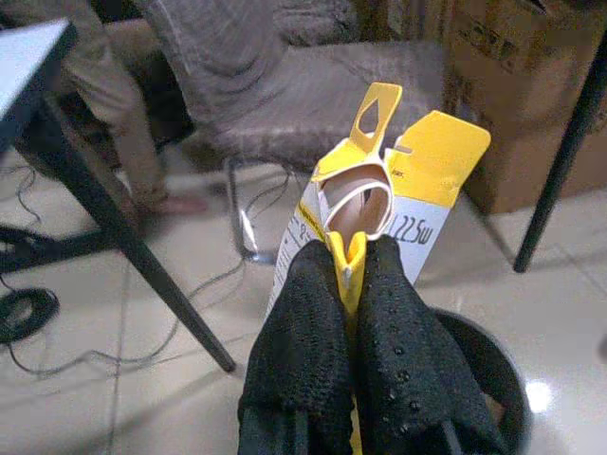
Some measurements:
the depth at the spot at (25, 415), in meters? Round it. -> 0.87 m.
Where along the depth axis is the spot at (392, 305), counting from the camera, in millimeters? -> 69 mm.
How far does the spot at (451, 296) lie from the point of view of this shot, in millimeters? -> 914 mm.
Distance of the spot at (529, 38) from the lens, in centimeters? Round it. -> 73 cm.
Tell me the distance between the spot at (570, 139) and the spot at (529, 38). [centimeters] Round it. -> 22 cm.
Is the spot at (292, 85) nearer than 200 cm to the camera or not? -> Yes.
